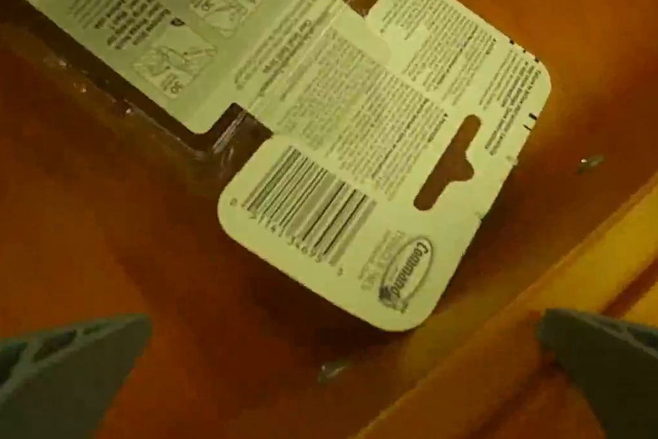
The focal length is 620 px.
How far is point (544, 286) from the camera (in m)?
0.116
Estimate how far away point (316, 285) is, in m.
0.149
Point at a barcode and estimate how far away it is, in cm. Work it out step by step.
Pixel: (302, 203)
Endpoints: (265, 177), (354, 236)
Size in the image = √((354 − 265)² + (236 − 177)²) = 107 px
Real size ≈ 2.7 cm
Distance = focal length × real size / size in the image = 620 × 2.7 / 107 = 15.6 cm
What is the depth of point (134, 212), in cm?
17.3
